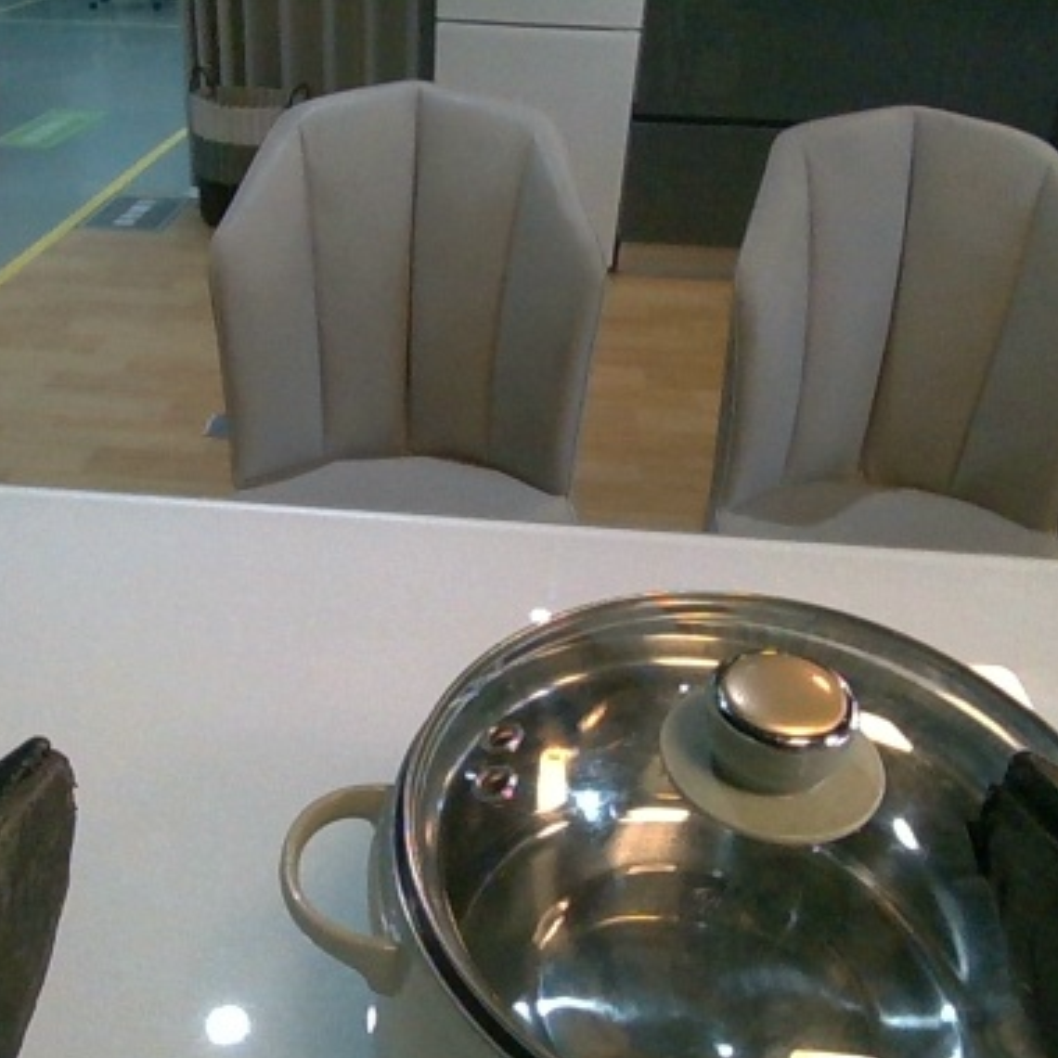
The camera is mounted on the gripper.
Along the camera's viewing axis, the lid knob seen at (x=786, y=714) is 32.5 centimeters out.
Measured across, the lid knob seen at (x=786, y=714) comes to 5.8 centimeters.
